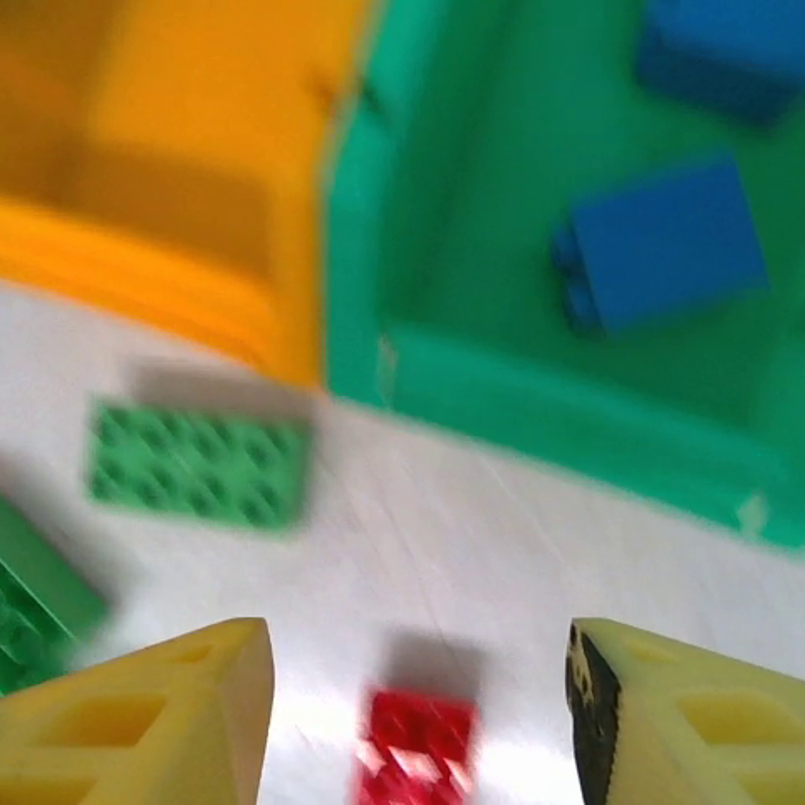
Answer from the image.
Q: Before I do anything, I need to know how wide the green lego @ x=208, y=468 is. Measure in centimetres. No need to be exact.
A: 3 centimetres
Q: need distance the green lego @ x=208, y=468 to the orange bin @ x=116, y=155
Measure in centimetres. No need to be exact.
A: 10 centimetres
Q: Can the hand, opened 7 centimetres, get around the blue lego @ x=668, y=244?
A: yes
Q: Ranking the green lego @ x=208, y=468 and the blue lego @ x=668, y=244 by distance from the camera, which comes out farther?
A: the green lego
